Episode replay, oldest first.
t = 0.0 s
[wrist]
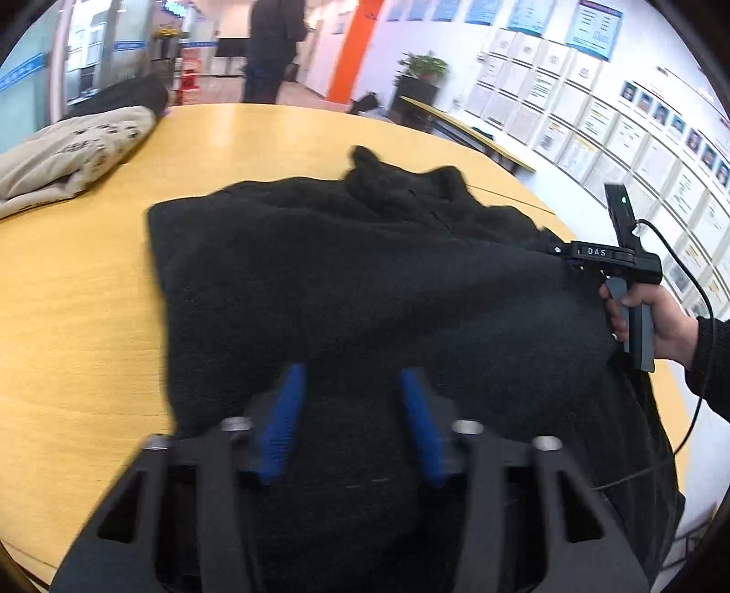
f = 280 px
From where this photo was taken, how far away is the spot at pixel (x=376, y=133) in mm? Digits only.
467
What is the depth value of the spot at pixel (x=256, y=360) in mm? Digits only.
115
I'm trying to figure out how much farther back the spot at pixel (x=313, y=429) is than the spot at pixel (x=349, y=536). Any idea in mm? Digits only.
27
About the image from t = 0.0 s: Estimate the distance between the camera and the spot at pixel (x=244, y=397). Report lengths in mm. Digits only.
103
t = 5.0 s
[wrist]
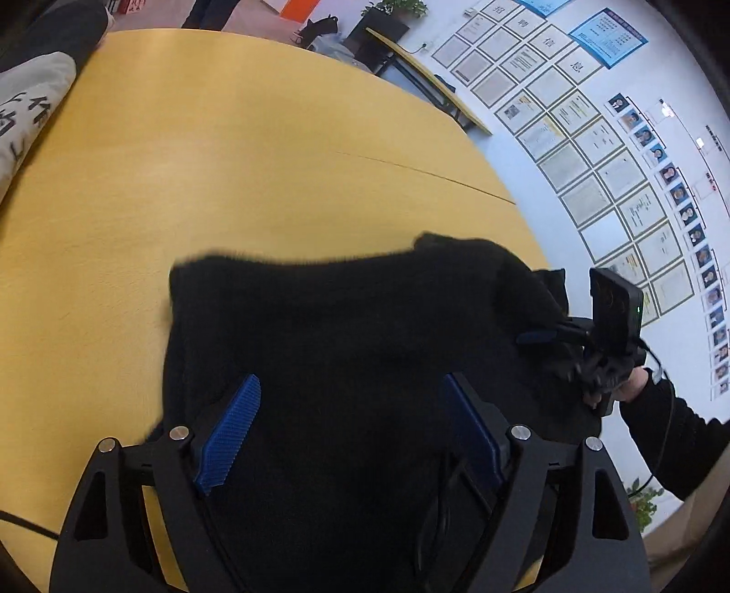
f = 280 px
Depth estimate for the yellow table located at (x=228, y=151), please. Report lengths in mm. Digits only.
187
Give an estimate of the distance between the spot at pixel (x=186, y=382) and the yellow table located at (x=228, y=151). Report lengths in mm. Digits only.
180
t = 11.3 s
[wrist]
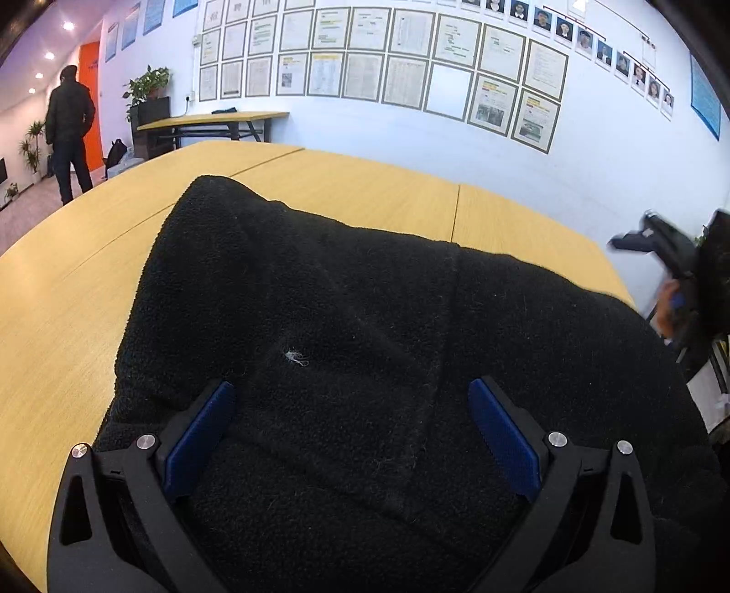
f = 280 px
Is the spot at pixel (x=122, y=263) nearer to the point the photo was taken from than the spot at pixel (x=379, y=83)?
Yes
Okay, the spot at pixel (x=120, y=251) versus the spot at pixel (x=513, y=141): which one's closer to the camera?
spot at pixel (x=120, y=251)
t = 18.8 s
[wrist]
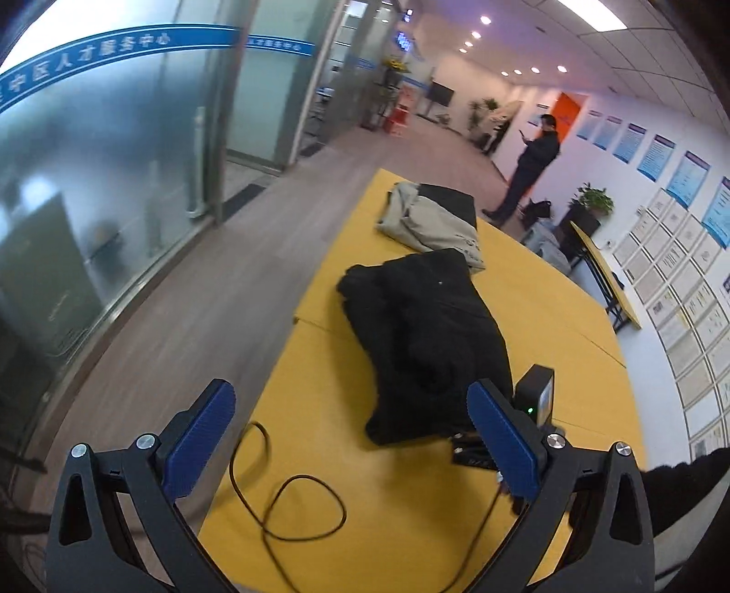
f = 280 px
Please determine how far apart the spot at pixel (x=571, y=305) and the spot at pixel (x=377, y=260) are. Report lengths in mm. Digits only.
753
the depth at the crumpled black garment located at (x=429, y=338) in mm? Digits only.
361
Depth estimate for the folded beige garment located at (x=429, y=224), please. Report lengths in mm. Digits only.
613
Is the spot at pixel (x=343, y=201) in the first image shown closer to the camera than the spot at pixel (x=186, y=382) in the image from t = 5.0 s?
No
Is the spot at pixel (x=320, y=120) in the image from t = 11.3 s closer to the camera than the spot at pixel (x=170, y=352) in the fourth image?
No
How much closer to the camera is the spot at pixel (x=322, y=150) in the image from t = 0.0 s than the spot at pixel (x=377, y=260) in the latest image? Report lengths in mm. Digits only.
235
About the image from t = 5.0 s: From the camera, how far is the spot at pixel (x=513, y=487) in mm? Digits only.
47
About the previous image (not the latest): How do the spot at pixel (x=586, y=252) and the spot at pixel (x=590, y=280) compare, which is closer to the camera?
spot at pixel (x=590, y=280)
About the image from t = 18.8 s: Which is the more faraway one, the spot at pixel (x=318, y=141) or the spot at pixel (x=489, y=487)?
spot at pixel (x=318, y=141)
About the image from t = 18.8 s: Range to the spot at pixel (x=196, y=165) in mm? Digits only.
1126
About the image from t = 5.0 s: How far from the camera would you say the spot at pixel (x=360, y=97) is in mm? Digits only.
398
